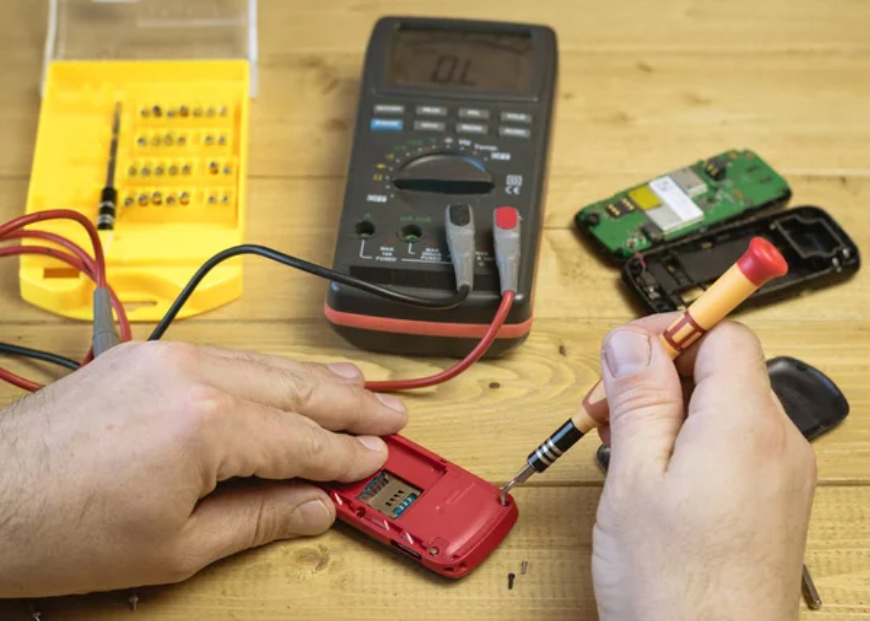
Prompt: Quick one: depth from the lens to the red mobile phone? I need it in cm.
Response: I'd estimate 68.0cm.

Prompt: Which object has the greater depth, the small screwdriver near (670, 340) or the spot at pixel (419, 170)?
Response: It's the spot at pixel (419, 170).

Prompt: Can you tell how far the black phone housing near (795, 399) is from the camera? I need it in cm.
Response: Maybe 72.8cm.

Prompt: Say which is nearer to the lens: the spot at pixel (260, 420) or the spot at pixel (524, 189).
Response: The closer one is the spot at pixel (260, 420).

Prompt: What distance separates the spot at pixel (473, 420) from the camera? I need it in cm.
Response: Its depth is about 72.7cm.

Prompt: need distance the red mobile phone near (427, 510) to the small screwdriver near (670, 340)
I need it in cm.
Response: The distance is about 11.6cm.

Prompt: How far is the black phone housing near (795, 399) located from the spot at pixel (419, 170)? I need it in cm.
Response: roughly 18.9cm

